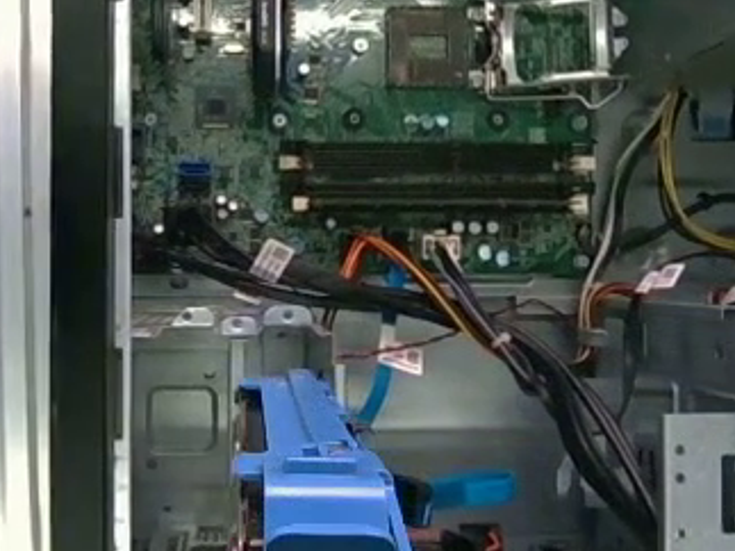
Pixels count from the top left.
Operator: What is the Euclidean distance between the motherboard at (x=419, y=28) and point (x=208, y=7)?
Robot: They're about 110 millimetres apart.
Operator: How far is point (x=35, y=210) from me, looking through this camera?
Robot: It's roughly 463 millimetres from the lens.
Operator: depth from camera for point (x=535, y=324)
Robot: About 486 millimetres from the camera.
Operator: What's the distance to the motherboard at (x=419, y=28) from the camera position?
Robot: Depth: 469 millimetres.
